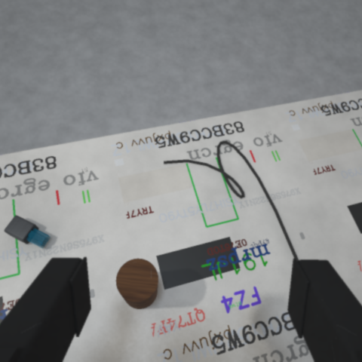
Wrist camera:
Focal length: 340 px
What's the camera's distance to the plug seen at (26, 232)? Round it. About 30cm from the camera.
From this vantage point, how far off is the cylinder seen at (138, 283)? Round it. 24cm from the camera.
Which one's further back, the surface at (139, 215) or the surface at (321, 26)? the surface at (321, 26)
